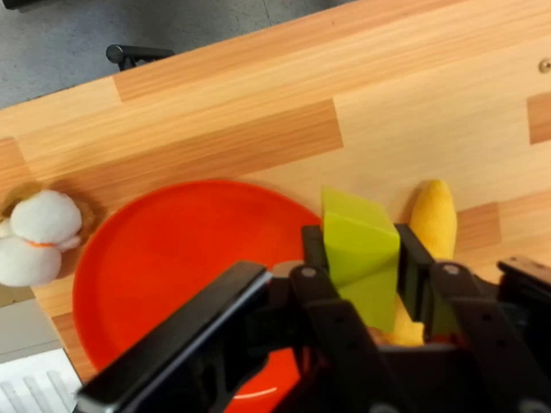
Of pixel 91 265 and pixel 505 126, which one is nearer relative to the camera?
pixel 505 126

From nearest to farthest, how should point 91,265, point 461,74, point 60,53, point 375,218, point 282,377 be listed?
point 375,218, point 461,74, point 91,265, point 282,377, point 60,53

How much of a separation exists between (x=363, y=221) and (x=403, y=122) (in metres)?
0.12

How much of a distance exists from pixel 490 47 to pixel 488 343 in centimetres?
20.3

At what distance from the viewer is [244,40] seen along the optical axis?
23.7 centimetres

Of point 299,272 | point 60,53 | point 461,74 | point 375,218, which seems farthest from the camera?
point 60,53

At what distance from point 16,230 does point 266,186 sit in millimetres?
141

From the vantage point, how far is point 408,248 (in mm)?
145

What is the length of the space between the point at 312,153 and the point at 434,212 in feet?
0.26

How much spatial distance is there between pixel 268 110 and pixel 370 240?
121 mm

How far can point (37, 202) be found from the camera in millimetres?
234

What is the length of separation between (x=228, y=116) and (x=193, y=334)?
0.566 feet

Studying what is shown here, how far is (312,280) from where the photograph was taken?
122 mm

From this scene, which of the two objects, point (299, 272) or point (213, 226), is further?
point (213, 226)

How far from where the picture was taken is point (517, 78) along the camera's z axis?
23.9cm

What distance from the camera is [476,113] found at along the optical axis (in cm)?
24.6

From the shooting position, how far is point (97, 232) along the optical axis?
25.2cm

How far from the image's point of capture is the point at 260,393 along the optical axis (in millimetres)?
307

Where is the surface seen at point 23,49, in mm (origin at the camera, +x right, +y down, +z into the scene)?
(-465, -291, 794)

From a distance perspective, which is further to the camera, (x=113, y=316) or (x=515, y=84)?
(x=113, y=316)

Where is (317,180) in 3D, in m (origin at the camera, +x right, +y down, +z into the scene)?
(0.026, -0.016, 0.260)

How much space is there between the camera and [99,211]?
0.881 feet

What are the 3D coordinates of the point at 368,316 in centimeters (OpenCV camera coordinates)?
(3.6, 4.2, 15.9)
